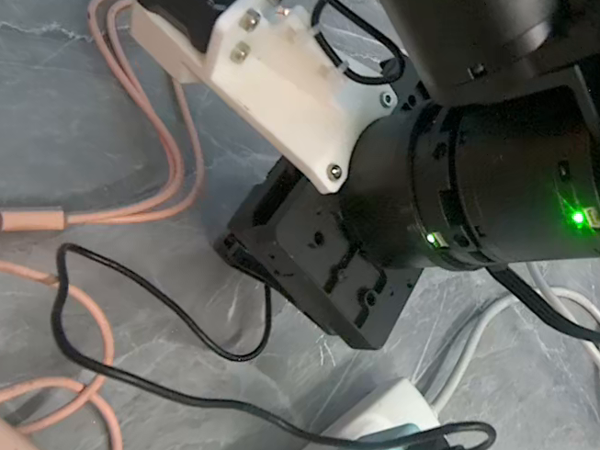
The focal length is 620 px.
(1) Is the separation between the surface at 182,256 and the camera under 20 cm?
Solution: no
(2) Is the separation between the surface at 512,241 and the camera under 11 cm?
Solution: no
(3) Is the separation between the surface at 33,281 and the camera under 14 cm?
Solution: no
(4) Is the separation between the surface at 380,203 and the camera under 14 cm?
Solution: no
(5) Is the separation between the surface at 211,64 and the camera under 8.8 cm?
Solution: no
